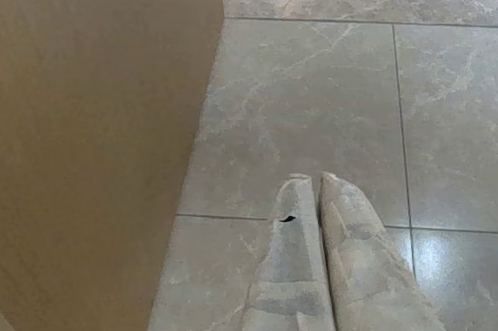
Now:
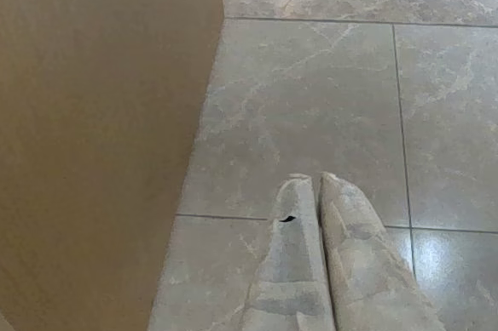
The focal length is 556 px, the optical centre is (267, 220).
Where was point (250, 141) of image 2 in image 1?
[256, 138]
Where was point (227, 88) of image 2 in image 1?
[230, 82]
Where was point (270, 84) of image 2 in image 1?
[276, 78]
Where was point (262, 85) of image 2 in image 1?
[267, 79]
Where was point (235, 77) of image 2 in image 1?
[238, 70]
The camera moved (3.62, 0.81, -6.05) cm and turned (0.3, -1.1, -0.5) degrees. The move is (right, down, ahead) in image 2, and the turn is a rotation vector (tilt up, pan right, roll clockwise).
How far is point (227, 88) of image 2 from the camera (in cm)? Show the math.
In image 1: (230, 82)
Lens distortion: small
Without the rotation = (230, 82) rotated by (-0.3, 1.1, 0.5) degrees = (242, 85)
Disparity in x = 242 - 227 = 15 px
Pixels from centre = 242 - 267 = -25 px
Depth = (focal length · move right - pixels from centre · move ahead) / disparity = (556 · 3.62 - (-25) · (-6.05)) / 15 = (2012.72 - 151.25) / 15 = 1861.47 / 15 = 124.1 cm
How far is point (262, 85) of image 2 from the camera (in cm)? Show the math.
In image 1: (267, 79)
Lens distortion: small
Without the rotation = (267, 79) rotated by (-0.3, 1.1, 0.5) degrees = (279, 82)
Disparity in x = 279 - 262 = 17 px
Pixels from centre = 279 - 267 = 12 px
Depth = (focal length · move right - pixels from centre · move ahead) / disparity = (556 · 3.62 - 12 · (-6.05)) / 17 = (2012.72 - (-72.6)) / 17 = 2085.32 / 17 = 122.7 cm
